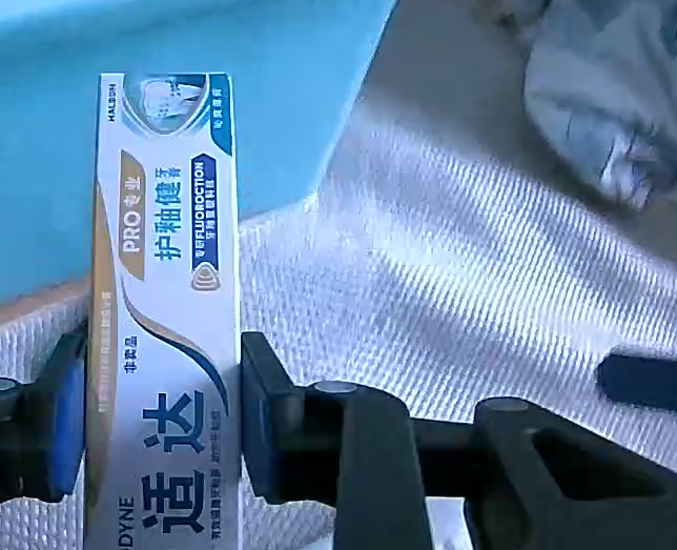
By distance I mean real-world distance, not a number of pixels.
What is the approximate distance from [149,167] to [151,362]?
37mm

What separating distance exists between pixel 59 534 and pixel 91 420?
0.440 feet

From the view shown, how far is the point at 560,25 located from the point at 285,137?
0.204 metres

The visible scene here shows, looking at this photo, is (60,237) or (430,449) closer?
(430,449)

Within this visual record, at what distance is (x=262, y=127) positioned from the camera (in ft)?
0.910

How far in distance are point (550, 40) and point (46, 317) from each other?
29.5 cm

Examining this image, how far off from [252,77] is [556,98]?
7.99 inches

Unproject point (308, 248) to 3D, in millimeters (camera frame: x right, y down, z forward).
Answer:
(-13, -11, 333)

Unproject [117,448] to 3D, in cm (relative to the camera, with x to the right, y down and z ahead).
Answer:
(-3.6, 3.0, 12.6)

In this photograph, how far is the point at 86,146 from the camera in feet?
0.753

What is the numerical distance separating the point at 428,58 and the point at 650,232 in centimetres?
15.3

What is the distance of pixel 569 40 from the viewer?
15.85 inches

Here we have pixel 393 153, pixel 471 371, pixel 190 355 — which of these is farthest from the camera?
pixel 393 153

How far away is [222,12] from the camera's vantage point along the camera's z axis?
211 mm

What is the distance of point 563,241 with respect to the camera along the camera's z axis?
367mm

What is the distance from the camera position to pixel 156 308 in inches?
5.33

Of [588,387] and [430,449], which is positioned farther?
[588,387]

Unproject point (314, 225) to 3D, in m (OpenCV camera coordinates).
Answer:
(-0.010, -0.021, 0.342)

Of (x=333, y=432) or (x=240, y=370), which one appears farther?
(x=240, y=370)

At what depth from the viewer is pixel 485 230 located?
0.364 meters

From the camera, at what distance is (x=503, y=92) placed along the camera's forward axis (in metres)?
0.417

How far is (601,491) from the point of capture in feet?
0.285

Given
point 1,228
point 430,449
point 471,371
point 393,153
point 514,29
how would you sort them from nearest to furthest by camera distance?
1. point 430,449
2. point 1,228
3. point 471,371
4. point 393,153
5. point 514,29
